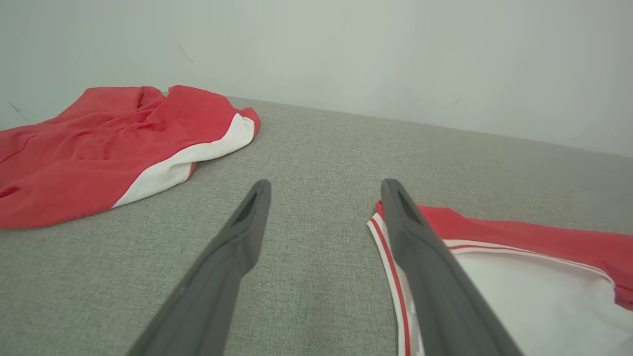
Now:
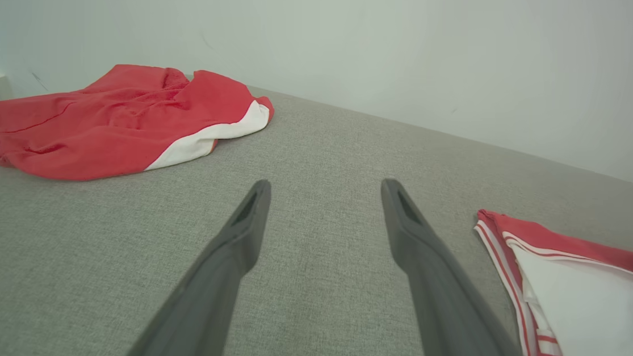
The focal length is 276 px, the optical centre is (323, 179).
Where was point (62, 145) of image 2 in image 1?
[17, 188]
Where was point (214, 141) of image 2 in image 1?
[192, 164]
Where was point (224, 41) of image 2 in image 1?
[204, 52]
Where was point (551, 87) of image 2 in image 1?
[557, 67]
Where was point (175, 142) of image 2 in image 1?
[145, 170]
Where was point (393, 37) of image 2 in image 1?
[383, 30]
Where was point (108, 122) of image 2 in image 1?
[72, 155]
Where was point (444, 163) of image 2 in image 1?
[454, 162]
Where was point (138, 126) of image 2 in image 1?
[106, 155]
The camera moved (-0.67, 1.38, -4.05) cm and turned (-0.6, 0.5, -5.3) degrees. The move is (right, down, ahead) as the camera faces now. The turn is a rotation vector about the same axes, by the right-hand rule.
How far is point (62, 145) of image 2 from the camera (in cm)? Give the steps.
Match in image 1: (17, 188)
Lens distortion: too large to triangulate
Estimated depth ≈ 25.5 cm
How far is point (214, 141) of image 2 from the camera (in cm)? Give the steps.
Match in image 1: (192, 164)
Lens distortion: small
Corrected for the turn = (192, 164) rotated by (0.6, -0.5, 5.3) degrees = (191, 149)
Shift in x = 191 - 214 = -23 px
Pixels from centre = 191 - 323 = -132 px
Depth = (focal length · move right - pixels from centre · move ahead) / shift = (276 · (-0.67) - (-132) · (-4.05)) / (-23) = (-184.92 - 534.6) / (-23) = -719.52 / (-23) = 31.3 cm
